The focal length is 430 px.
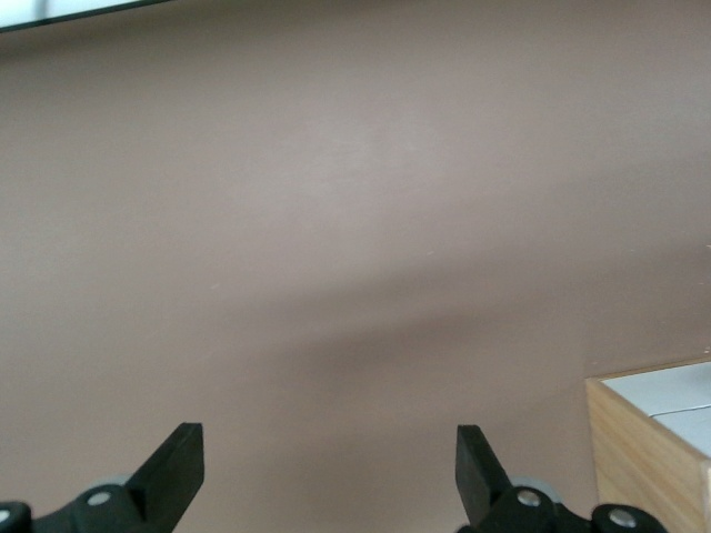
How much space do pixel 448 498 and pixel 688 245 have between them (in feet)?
1.506

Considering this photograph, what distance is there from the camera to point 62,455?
589mm

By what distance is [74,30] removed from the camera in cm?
50.5

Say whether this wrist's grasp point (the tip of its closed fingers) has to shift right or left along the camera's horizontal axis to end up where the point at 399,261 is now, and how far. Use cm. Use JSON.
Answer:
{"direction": "right", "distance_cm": 6.2}

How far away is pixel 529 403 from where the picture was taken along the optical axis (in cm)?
57.7

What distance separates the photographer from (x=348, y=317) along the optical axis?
559 mm

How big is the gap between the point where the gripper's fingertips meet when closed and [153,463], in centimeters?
6.5

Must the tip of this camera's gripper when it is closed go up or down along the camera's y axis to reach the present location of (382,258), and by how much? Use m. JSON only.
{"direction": "up", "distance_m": 0.079}

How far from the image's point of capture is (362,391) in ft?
1.884

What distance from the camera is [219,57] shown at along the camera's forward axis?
510mm

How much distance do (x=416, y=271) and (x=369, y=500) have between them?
327 mm

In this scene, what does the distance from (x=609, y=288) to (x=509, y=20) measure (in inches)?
13.88

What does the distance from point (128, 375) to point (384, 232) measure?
39.1cm

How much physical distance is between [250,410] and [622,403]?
0.460 meters

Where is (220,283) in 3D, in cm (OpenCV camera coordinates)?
(-17.8, 1.6, 55.3)

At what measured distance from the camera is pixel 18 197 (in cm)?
53.7

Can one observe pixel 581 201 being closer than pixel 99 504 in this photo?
No

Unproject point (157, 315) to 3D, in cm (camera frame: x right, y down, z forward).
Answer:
(-26.4, 5.8, 56.0)

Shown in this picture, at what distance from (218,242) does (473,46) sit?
39.1 cm

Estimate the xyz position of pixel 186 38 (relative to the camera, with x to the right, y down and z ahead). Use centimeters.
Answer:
(-20.5, -27.7, 50.7)

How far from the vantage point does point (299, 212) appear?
53.8cm

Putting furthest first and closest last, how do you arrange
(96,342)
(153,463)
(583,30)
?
(96,342)
(583,30)
(153,463)

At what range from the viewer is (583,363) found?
0.568m

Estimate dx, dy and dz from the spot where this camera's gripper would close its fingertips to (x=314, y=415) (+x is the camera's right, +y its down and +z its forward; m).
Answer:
(-0.049, 0.132, 0.414)

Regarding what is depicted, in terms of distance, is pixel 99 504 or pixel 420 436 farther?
pixel 420 436

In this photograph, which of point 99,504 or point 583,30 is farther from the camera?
point 583,30

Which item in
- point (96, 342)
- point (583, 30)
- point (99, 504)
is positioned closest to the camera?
point (99, 504)
